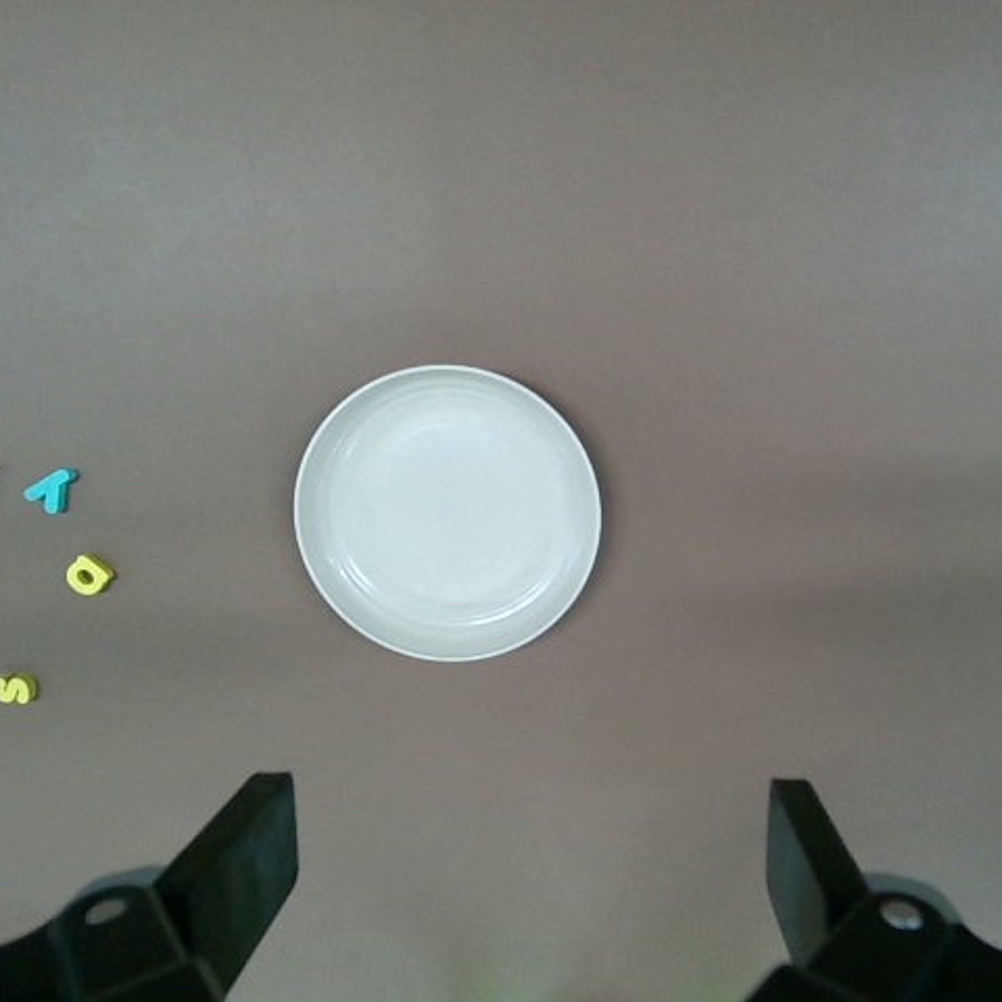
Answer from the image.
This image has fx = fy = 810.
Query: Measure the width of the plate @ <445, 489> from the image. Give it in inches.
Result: 7.8 inches
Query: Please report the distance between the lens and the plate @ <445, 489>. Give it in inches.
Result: 21.2 inches
